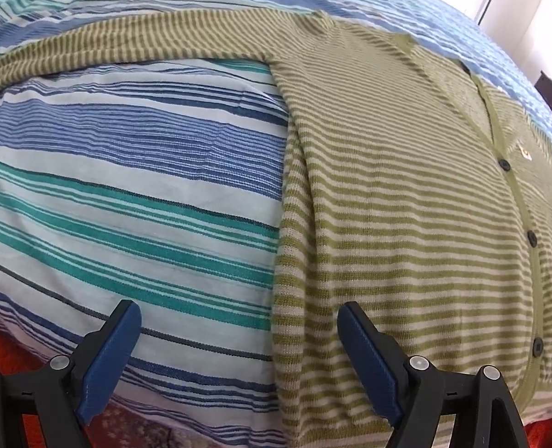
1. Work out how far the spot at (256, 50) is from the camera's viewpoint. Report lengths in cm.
21.2
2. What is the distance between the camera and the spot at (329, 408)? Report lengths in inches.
4.2
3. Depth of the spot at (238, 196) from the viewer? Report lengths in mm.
134
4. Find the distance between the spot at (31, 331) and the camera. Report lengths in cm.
9.2
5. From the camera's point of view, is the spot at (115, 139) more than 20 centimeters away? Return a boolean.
false
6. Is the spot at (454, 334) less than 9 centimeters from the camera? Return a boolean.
false
